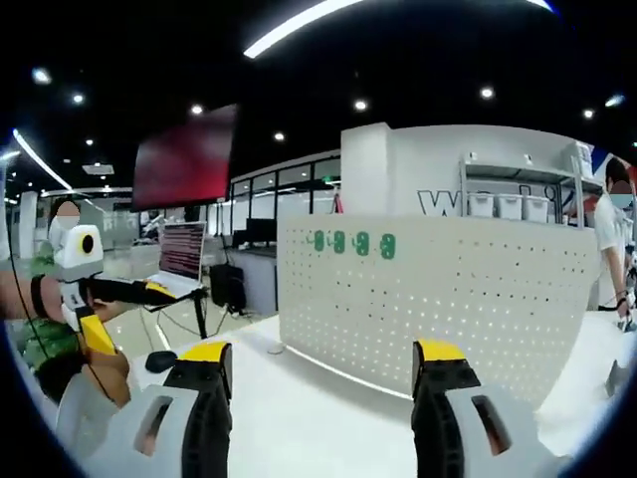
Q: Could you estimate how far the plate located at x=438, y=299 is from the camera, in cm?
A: Estimated at 30.7 centimeters.
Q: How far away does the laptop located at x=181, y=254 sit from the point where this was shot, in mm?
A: 729 millimeters from the camera.
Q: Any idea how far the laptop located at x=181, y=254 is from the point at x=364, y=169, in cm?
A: Close to 248.9 centimeters.
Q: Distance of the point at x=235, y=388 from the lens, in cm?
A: Somewhere near 35.4 centimeters.
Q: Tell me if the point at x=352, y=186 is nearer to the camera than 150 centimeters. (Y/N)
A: N.
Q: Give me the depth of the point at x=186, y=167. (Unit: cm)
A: Somewhere near 59.4 centimeters.
